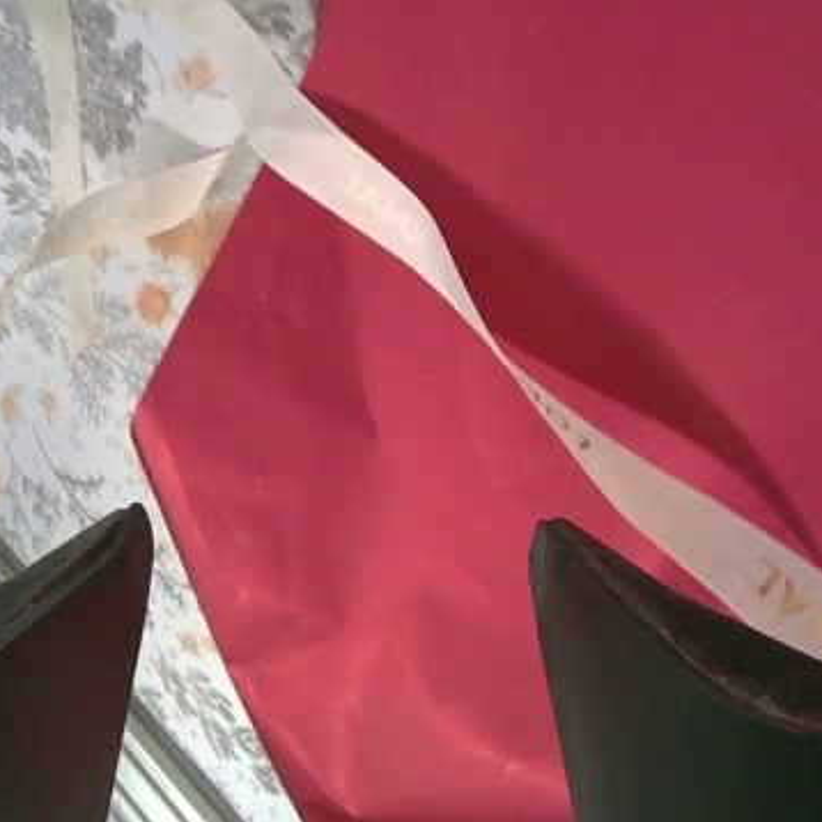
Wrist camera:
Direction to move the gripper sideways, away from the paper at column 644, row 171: left.
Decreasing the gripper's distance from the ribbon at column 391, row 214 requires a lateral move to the right.
